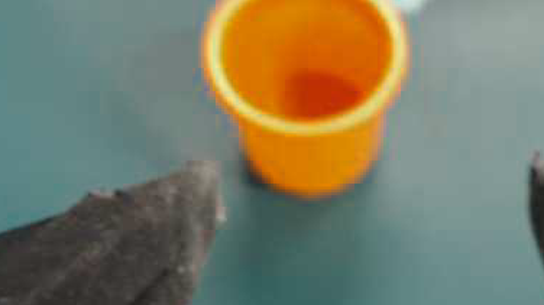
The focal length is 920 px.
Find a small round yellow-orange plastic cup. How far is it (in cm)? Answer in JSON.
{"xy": [306, 52], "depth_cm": 30.4}
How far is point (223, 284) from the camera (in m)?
0.295
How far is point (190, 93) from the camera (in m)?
0.328
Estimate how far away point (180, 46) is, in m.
0.337
